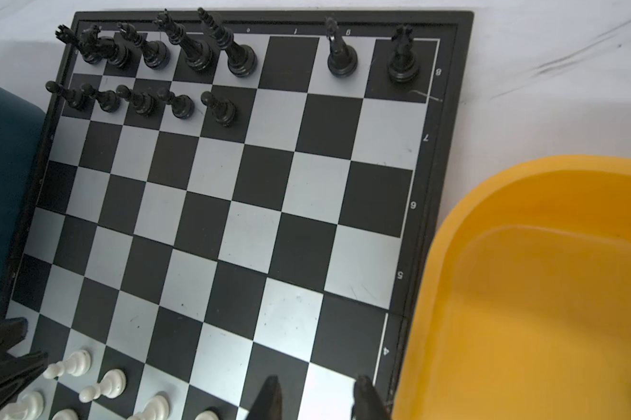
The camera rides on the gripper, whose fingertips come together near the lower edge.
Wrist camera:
> Would you say the yellow tray at pixel (562, 287) is less than 8.3 cm from the gripper's fingertips?
No.
